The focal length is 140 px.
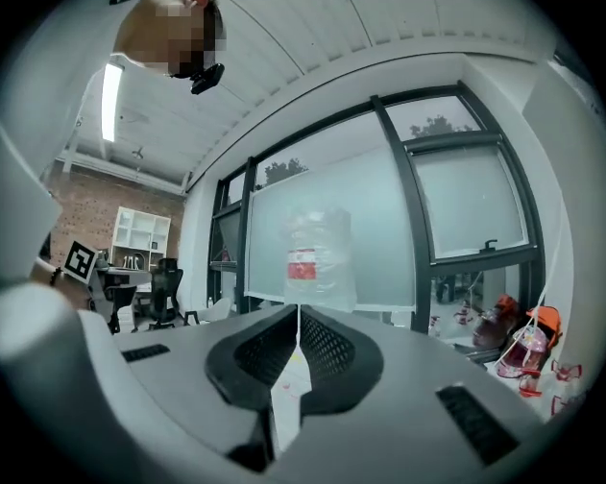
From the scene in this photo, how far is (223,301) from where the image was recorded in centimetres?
128.2

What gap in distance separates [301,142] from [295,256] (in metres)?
1.523

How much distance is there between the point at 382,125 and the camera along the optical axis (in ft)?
3.066

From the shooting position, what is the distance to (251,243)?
1653 millimetres

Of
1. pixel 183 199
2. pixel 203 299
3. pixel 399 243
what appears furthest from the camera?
pixel 183 199

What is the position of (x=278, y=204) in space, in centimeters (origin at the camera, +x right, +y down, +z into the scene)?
(-25.1, -39.7, 147.6)

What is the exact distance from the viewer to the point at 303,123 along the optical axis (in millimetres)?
1310

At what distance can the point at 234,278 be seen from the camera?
1.890 metres

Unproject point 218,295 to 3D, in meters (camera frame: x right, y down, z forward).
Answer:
(-1.346, 0.864, 2.067)

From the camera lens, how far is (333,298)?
444mm

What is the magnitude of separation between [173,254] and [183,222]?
690 mm

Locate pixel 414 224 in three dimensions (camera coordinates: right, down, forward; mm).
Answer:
(688, -105, 771)

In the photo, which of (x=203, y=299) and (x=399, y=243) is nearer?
(x=399, y=243)

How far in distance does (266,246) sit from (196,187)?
2.095 meters

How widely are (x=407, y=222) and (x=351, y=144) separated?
0.845m

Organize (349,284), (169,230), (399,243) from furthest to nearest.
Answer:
(169,230) > (399,243) > (349,284)

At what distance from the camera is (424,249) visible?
0.727 metres

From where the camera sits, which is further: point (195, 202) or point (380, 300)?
point (195, 202)

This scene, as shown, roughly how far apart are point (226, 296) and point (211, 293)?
27.4 centimetres

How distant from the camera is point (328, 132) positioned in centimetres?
127.6

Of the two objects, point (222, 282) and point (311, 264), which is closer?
point (311, 264)

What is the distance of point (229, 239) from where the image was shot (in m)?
1.994

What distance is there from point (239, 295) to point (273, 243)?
726mm
